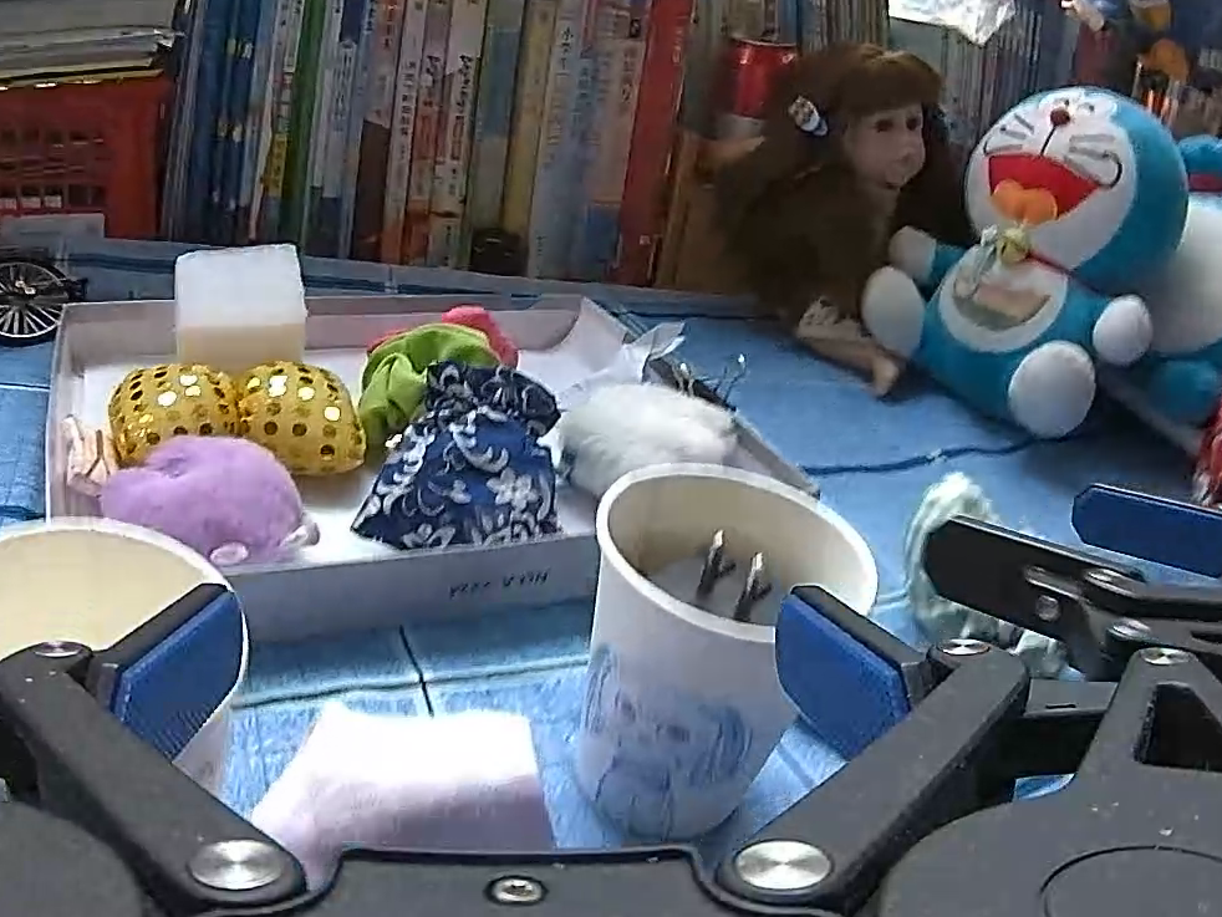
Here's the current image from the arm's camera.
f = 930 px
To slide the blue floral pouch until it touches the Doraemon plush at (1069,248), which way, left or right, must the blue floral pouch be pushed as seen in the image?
Right.

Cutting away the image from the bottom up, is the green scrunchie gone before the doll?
Yes.

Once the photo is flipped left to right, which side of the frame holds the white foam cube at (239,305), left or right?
Right.

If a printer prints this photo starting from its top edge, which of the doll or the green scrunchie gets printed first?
The doll.

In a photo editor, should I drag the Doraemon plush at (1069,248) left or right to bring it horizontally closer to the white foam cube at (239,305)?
Left.

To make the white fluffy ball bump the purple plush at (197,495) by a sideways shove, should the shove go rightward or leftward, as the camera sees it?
Leftward.

